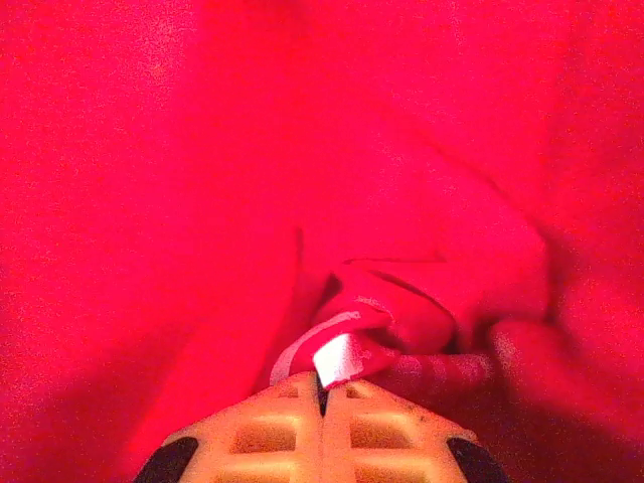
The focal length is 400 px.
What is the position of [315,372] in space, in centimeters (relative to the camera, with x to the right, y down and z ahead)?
(-0.2, 2.9, 9.1)

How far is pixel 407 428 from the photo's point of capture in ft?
0.23

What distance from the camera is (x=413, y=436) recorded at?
0.07 m

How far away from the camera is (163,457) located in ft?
0.19

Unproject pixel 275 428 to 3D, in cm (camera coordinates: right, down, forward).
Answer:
(-0.9, 3.3, 7.1)

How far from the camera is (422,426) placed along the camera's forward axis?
0.218 feet

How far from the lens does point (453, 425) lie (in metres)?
0.07

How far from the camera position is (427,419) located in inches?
2.70

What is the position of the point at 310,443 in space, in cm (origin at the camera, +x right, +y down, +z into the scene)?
(-0.2, 3.1, 6.2)

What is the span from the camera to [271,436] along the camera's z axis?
0.07m

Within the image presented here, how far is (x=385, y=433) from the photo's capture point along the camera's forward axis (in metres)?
0.07

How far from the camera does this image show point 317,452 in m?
0.06
